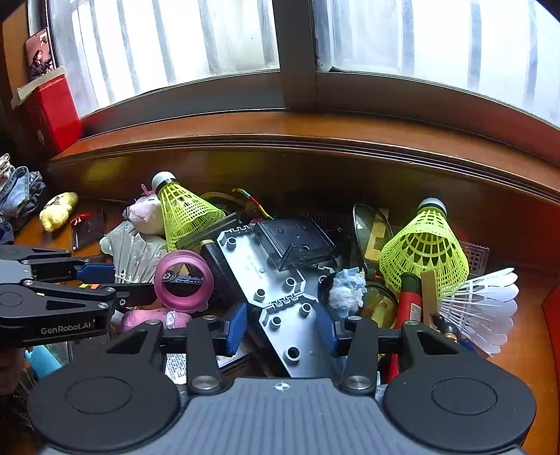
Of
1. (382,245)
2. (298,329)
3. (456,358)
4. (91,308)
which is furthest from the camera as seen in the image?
(382,245)

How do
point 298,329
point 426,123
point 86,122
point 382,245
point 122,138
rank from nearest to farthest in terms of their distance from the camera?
point 298,329
point 382,245
point 426,123
point 122,138
point 86,122

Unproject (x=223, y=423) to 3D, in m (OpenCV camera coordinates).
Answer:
(-0.012, 0.037, 0.043)

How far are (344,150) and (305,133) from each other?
43 mm

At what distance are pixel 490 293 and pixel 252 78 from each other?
1.196 ft

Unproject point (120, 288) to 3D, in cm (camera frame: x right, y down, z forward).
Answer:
(-11.6, 3.2, 15.9)

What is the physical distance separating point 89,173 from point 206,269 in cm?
35.4

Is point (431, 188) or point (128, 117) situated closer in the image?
point (431, 188)

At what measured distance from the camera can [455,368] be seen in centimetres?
5.5

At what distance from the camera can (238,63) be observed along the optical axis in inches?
15.36

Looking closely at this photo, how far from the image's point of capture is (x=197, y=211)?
213 mm

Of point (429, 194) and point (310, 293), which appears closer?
point (310, 293)

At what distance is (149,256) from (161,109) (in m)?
0.329

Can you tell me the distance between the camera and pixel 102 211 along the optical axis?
0.329 meters

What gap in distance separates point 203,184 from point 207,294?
0.469 feet

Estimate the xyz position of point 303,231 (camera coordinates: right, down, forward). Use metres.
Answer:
(0.017, -0.010, 0.206)

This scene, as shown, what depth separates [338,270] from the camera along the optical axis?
0.192 meters

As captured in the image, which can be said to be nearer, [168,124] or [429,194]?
[429,194]

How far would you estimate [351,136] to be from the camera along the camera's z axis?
0.208 m

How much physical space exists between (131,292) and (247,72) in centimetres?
32.1

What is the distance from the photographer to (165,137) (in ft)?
0.894

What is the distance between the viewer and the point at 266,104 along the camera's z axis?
1.044ft

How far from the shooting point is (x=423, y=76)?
0.305m
